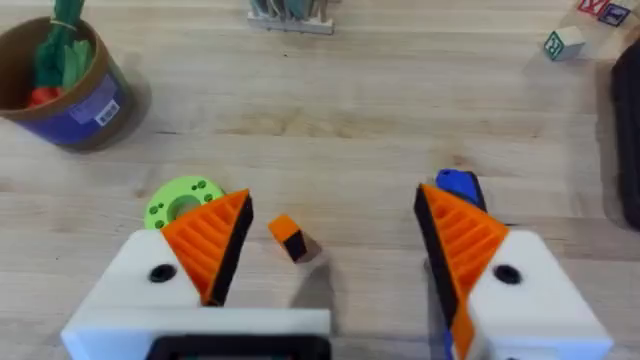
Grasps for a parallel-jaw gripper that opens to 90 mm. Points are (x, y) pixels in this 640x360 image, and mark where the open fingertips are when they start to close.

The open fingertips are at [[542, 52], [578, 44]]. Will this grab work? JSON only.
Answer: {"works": true}

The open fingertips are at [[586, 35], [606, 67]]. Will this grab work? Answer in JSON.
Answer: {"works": false, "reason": "misses"}

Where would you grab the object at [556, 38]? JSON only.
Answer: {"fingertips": [[547, 33], [568, 65]]}

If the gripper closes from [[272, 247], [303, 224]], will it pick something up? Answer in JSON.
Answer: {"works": true}

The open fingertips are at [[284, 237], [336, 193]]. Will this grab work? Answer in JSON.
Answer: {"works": false, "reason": "finger_hits_object"}

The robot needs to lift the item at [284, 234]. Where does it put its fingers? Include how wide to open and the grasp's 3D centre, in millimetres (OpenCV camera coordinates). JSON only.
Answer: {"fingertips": [[268, 249], [304, 221]], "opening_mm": 43, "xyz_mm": [-35, 56, 343]}

